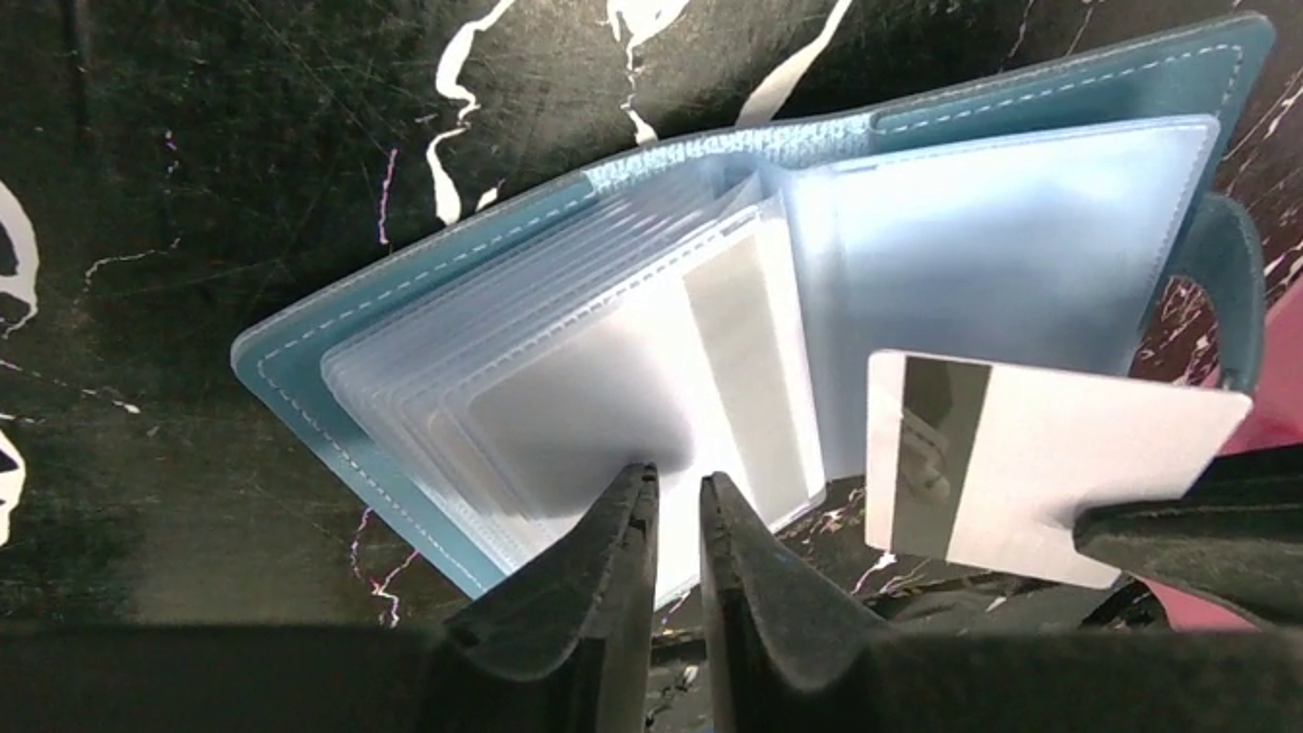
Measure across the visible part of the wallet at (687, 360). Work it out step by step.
Actual span ≈ 14.4 cm
Endpoints: (347, 483), (1211, 173)
Span in the image = sqrt((1211 - 347)^2 + (483 - 173)^2) = 918 px
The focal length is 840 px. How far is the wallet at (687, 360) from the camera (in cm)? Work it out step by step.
Distance from the camera = focal length * actual span / span in the image = 840 * 14.4 / 918 = 13.2 cm
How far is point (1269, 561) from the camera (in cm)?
14.0
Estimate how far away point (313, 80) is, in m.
0.101
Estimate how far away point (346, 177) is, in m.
0.111
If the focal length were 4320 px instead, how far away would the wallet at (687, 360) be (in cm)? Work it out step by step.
Distance from the camera = focal length * actual span / span in the image = 4320 * 14.4 / 918 = 67.8 cm
